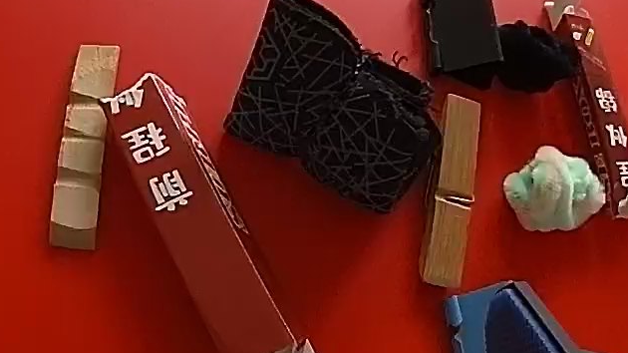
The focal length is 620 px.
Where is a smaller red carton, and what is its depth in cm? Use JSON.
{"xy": [604, 124], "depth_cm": 18.8}
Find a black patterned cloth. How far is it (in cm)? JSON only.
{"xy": [333, 114], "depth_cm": 15.1}
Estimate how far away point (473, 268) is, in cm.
17.0
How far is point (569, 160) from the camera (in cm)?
17.8
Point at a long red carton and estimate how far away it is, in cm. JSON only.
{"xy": [203, 238], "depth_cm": 14.4}
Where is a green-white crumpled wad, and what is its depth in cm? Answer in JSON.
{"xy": [552, 190], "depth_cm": 16.5}
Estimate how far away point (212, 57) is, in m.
0.184
